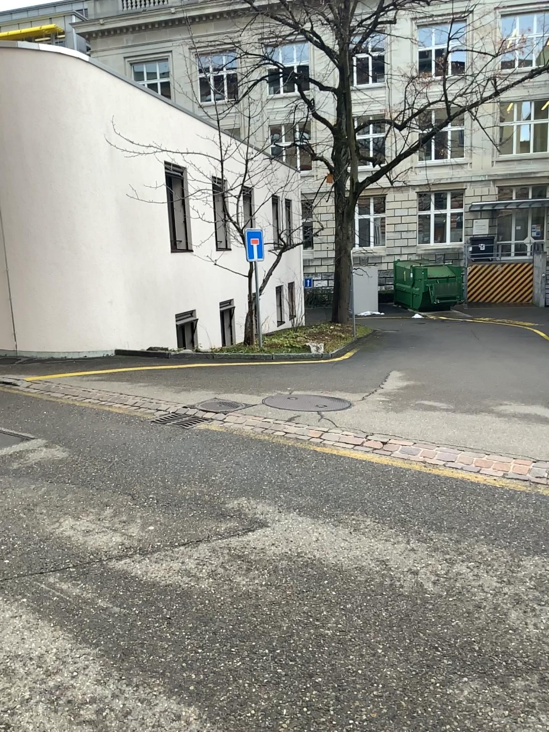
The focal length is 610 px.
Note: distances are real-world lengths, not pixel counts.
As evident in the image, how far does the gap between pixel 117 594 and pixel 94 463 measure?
181cm

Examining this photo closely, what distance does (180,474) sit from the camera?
4.30m

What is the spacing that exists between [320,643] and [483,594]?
0.85 meters

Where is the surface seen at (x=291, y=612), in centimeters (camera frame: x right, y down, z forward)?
(8, 111, 266)

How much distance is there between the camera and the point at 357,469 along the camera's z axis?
4.43 m

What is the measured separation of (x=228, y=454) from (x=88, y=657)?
245 centimetres

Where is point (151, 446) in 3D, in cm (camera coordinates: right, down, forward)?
(-98, 71, 492)

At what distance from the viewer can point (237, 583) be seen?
289 centimetres

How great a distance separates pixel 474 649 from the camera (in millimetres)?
2424

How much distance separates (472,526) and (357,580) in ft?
3.07

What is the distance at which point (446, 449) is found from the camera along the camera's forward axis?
483 cm

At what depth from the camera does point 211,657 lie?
2.36 meters

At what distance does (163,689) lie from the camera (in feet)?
7.22

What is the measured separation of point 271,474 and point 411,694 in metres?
2.23

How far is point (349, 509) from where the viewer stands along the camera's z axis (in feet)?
12.3

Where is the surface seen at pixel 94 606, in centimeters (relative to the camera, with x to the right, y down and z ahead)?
(-79, 110, 270)

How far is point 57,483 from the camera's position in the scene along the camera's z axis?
4.08 meters
